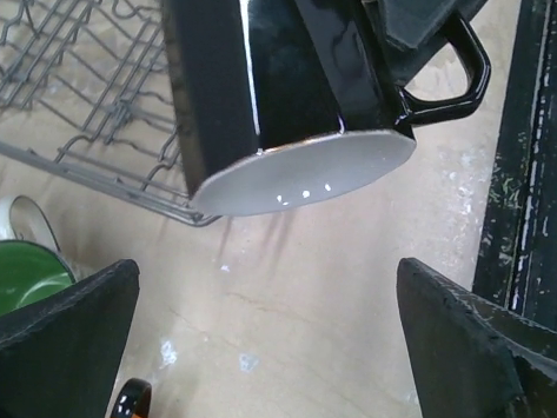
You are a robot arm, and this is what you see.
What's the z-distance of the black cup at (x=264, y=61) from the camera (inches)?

It's about 5.2 in away.

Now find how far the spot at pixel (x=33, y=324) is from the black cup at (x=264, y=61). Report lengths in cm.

9.0 cm or so.

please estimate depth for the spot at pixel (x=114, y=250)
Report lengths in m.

Maybe 0.430 m.

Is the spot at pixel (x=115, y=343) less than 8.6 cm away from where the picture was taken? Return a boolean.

false

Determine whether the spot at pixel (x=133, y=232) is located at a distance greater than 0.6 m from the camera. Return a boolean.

false

